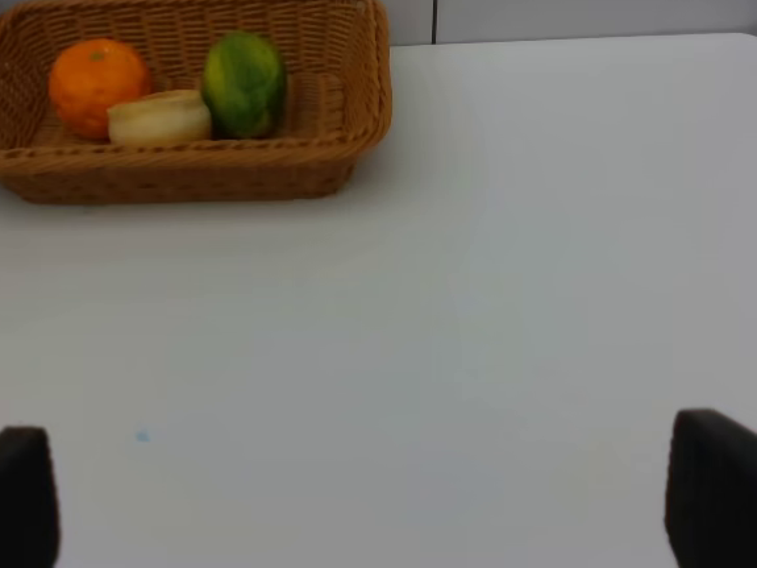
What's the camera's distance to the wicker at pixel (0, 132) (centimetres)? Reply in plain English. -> Along the camera's viewing axis, the wicker at pixel (0, 132) is 57 cm out.
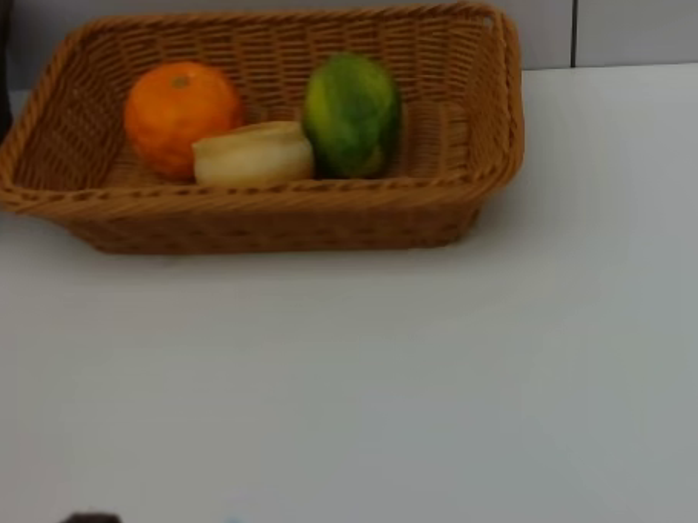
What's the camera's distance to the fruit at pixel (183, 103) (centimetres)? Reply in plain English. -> Along the camera's viewing axis, the fruit at pixel (183, 103) is 56 cm out.
